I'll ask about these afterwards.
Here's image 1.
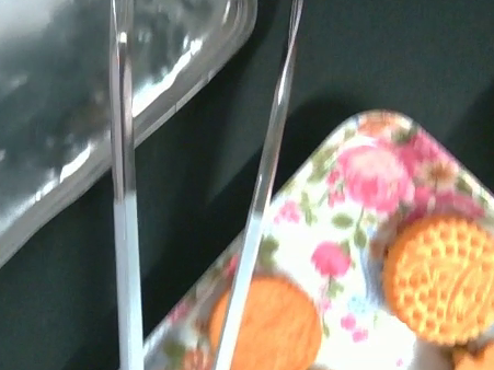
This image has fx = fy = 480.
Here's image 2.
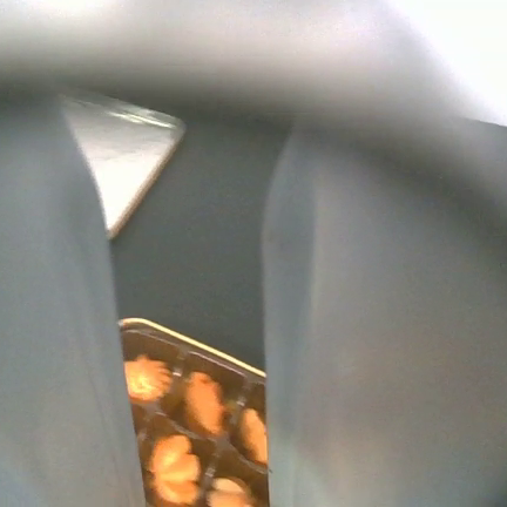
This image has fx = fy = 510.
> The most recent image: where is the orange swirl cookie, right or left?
left
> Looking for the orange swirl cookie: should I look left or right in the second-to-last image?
right
